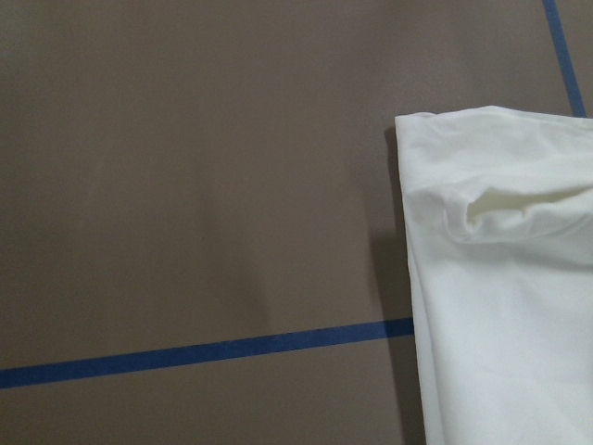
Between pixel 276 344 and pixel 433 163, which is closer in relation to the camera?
pixel 276 344

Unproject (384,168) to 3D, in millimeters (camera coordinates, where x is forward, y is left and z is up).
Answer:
(276, -56, 36)

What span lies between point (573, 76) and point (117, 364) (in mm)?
354

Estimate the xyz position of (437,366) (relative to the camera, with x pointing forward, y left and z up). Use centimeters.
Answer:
(24.4, -8.0, -8.0)

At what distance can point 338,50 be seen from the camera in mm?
290

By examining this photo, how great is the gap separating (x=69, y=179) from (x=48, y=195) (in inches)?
0.57

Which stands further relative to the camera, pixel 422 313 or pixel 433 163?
pixel 433 163

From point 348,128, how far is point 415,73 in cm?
6.3

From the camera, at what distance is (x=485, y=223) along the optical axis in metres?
0.262

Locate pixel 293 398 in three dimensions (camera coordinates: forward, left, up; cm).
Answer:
(24.0, 0.2, -9.6)

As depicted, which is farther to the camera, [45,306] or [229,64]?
[229,64]

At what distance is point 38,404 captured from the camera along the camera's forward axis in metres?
0.230

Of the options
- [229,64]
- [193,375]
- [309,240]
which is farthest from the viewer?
[229,64]

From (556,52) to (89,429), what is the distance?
386mm

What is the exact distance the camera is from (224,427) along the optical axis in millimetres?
234

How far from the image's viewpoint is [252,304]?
0.249 m

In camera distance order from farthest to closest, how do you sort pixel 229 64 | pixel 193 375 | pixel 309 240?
pixel 229 64 → pixel 309 240 → pixel 193 375

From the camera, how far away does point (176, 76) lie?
275 millimetres

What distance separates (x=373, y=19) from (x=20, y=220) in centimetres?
25.9

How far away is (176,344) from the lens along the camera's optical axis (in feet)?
0.792

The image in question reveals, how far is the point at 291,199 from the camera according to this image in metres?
0.265

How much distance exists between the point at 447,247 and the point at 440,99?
0.335 ft

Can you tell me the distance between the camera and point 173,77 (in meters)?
0.275
